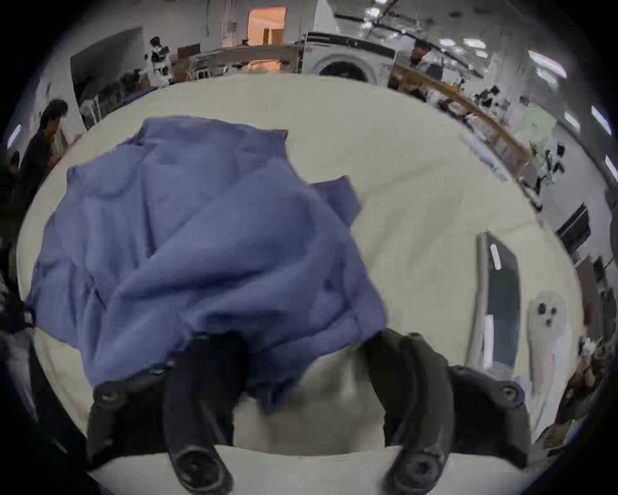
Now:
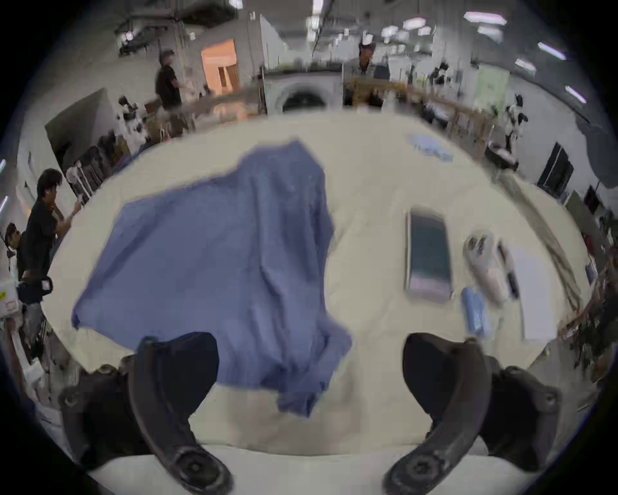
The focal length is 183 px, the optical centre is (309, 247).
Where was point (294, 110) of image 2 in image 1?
[332, 79]
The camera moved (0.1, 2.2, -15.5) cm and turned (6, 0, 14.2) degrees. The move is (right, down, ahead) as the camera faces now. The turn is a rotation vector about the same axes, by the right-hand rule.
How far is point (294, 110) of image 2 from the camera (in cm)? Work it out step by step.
Same point in image 1: (332, 79)
Lens distortion: too large to triangulate
Depth ≈ 118.0 cm
